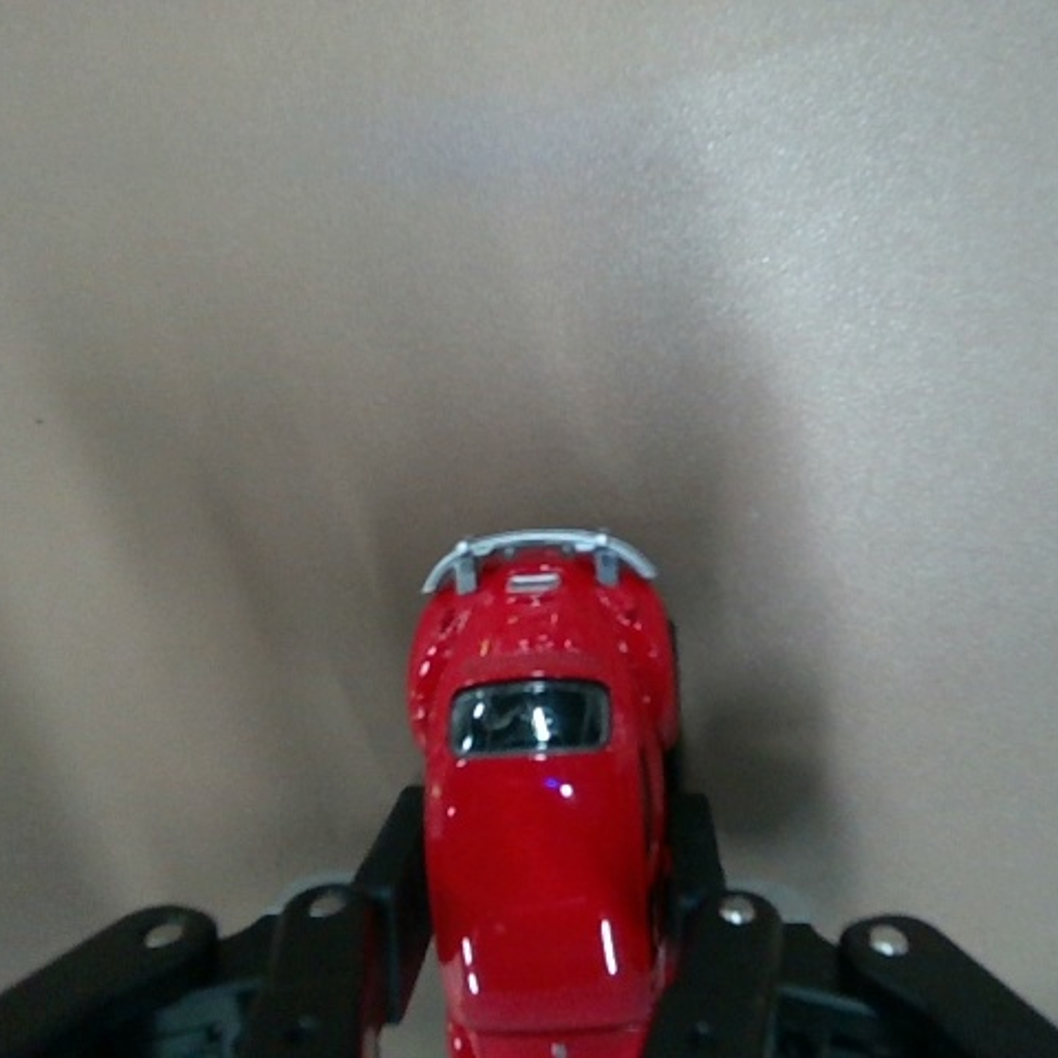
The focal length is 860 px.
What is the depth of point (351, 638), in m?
0.161
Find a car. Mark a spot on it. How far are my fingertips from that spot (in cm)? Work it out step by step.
Where the fingertips would meet: pixel (559, 843), depth ≈ 16.4 cm
Car: pixel (545, 671), depth ≈ 12.5 cm
Ahead = object depth − fingertip depth = 12.5 − 16.4 = -3.9 cm
Right of the fingertips ≈ 0.1 cm
Down from the fingertips ≈ -3.9 cm
Straight-line distance = √(ahead² + right² + down²) = √((-3.9)² + 0.1² + (-3.9)²) = 5.5 cm
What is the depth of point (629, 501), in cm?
15.3
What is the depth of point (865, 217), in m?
0.142
